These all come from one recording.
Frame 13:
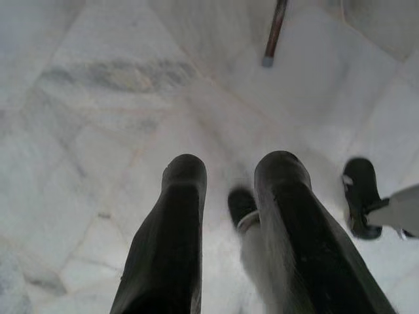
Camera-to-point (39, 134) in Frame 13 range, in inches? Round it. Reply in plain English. Around 25 in.
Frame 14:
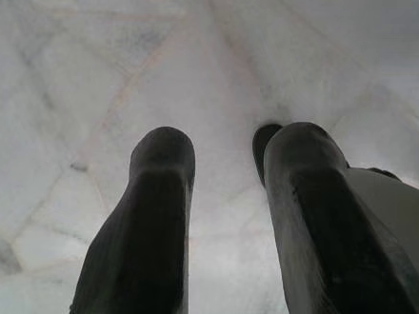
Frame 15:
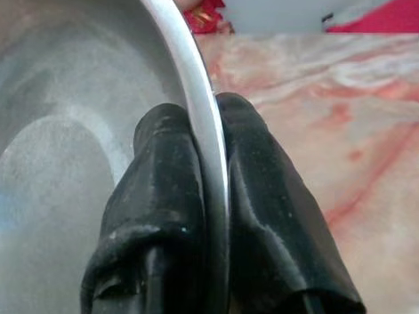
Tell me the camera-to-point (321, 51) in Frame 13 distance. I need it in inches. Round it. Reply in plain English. Approximately 23 in.
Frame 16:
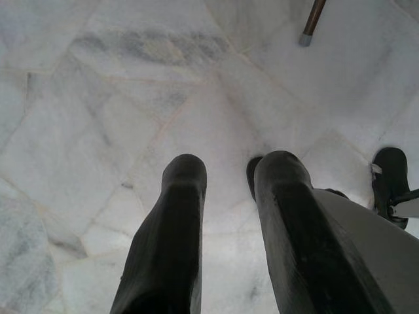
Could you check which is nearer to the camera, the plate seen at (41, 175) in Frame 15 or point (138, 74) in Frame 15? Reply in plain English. Looks like point (138, 74) in Frame 15.
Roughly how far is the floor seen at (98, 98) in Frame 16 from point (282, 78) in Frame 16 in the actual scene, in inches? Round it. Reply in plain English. Somewhere around 17 in.
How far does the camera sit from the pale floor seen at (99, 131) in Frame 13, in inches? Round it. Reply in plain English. Close to 25 in.
